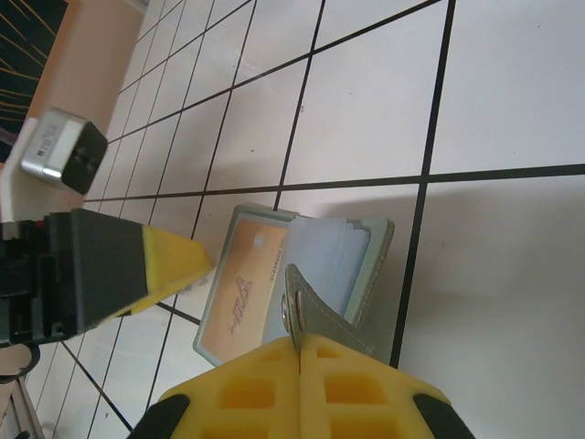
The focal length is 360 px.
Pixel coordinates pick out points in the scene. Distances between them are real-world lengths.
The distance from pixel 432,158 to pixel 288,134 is 11.0 centimeters.
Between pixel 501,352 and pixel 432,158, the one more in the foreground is pixel 501,352.
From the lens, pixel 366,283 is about 13.5 centimeters away.
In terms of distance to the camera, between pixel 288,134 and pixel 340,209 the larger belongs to pixel 288,134.
